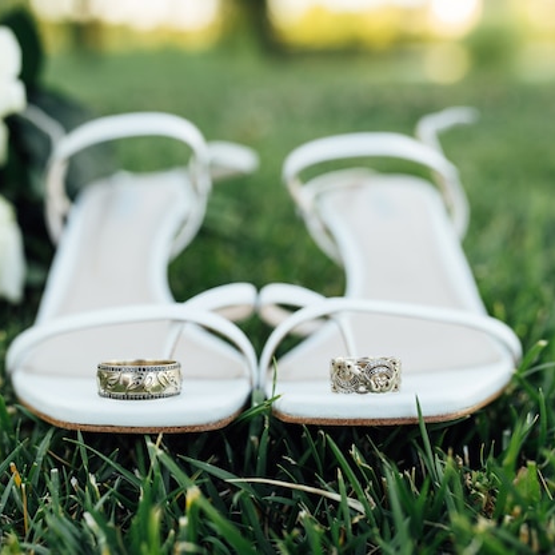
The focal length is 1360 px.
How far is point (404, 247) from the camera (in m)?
0.520
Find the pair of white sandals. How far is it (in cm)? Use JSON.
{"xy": [199, 340], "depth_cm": 43.0}
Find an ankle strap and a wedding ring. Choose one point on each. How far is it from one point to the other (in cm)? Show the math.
Ankle strap: at (124, 132), depth ≈ 49.9 cm
Wedding ring: at (139, 379), depth ≈ 37.9 cm
Difference in the image plane ≈ 8.2 cm
Depth difference = 49.9 − 37.9 = 12.0 cm
Straight-line distance = √(difference in the image plane² + depth difference²) = √(8.2² + 12.0²) = 14.5 cm
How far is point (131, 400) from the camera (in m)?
0.378
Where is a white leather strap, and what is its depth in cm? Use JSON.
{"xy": [390, 311], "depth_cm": 40.1}
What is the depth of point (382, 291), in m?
0.489
